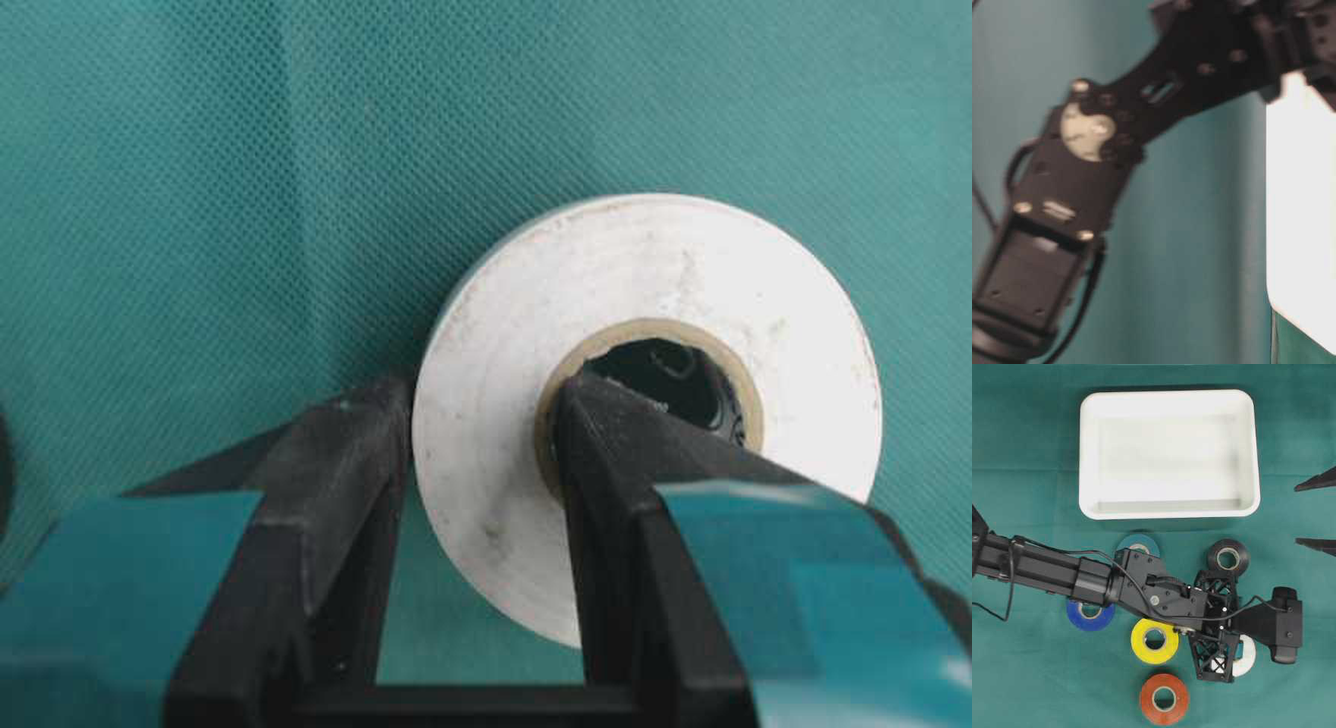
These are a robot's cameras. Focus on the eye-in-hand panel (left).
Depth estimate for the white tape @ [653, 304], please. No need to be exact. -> Roughly 14 cm
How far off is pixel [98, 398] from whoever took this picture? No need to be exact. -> Roughly 18 cm
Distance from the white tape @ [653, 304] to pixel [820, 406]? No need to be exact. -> Roughly 3 cm
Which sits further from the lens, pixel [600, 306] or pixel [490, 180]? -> Pixel [490, 180]
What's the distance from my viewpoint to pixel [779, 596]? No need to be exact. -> Roughly 8 cm
